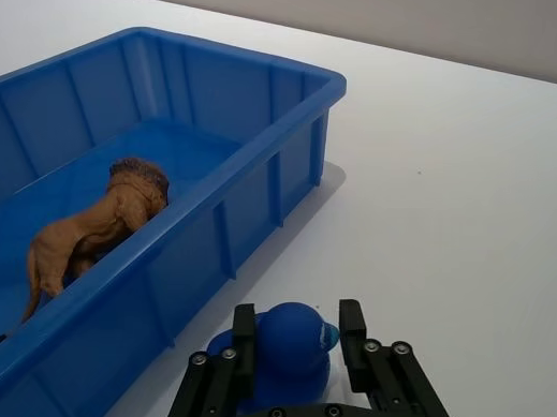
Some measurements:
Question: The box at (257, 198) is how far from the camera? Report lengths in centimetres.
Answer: 22.4 centimetres.

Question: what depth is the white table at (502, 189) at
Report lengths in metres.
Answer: 0.291 metres.

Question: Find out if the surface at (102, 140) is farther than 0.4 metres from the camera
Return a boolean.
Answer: False

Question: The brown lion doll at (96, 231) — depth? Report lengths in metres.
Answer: 0.217 metres.

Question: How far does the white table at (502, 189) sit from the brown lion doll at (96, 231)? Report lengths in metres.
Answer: 0.262 metres.

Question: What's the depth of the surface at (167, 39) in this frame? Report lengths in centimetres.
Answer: 30.1 centimetres.

